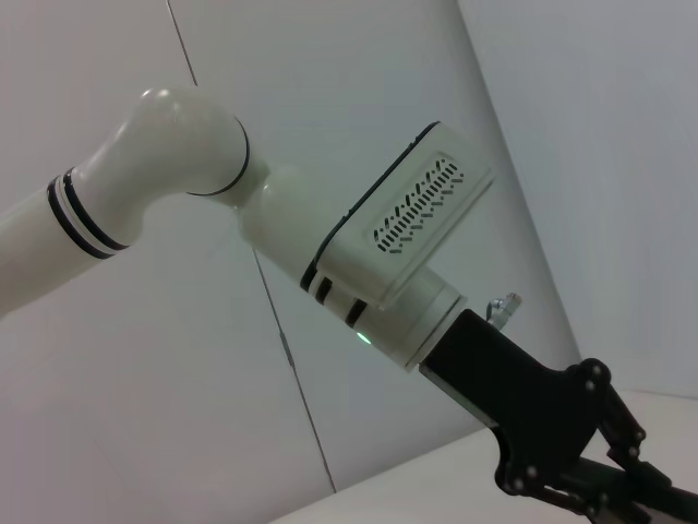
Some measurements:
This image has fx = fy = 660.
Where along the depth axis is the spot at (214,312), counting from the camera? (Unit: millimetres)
809 mm
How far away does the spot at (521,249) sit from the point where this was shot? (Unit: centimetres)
90.2 cm
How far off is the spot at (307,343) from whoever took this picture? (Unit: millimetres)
832 mm
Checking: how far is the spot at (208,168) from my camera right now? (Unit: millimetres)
355 mm
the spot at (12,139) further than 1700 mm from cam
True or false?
false
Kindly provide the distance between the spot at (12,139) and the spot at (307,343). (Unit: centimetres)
41.8 cm
